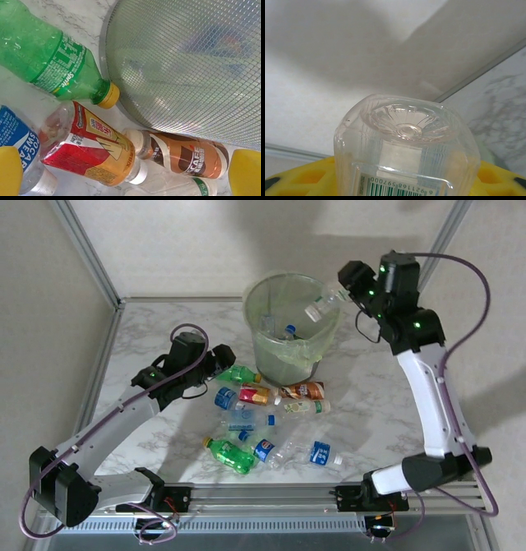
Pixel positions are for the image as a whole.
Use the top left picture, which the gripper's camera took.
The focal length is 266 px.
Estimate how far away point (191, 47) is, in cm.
21.5
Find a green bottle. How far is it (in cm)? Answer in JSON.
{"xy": [36, 57], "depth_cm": 23.2}
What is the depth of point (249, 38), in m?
0.171
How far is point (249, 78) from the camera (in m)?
0.179
